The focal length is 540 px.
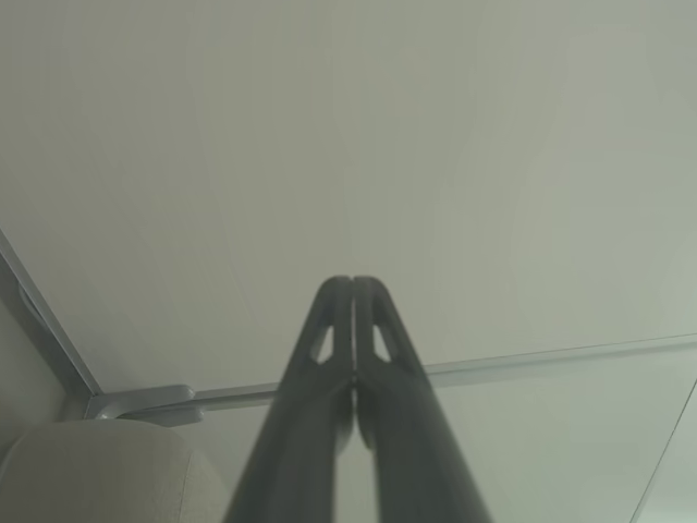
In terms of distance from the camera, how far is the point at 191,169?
2.137 feet

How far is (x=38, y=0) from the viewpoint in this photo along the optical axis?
1.659ft

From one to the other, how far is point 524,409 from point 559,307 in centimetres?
25.4

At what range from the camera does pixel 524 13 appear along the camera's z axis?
0.517 meters

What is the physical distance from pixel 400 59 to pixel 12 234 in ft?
1.858

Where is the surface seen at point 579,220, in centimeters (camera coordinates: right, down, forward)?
(30.9, -5.5, 70.4)

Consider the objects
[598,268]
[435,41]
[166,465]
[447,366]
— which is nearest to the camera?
[435,41]

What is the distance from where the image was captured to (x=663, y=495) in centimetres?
120.0

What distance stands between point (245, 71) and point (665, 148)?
508 mm

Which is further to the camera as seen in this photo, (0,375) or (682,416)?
(682,416)

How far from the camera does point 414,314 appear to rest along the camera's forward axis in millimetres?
817

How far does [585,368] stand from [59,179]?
84.8 cm

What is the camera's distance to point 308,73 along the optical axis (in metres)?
0.564

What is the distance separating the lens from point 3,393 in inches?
30.30

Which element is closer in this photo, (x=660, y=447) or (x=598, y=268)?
(x=598, y=268)

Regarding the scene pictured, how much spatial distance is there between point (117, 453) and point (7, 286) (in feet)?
1.154

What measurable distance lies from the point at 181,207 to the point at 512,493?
94.9 centimetres

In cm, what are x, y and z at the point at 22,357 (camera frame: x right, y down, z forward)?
(-49.7, 14.6, 81.6)

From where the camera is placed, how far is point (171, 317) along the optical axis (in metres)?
0.841

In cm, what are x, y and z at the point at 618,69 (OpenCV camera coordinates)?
(29.5, -21.0, 55.8)

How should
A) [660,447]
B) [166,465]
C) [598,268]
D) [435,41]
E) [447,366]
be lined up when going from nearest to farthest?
[435,41] → [166,465] → [598,268] → [447,366] → [660,447]

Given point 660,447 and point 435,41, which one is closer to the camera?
point 435,41

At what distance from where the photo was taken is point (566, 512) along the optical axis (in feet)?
4.078
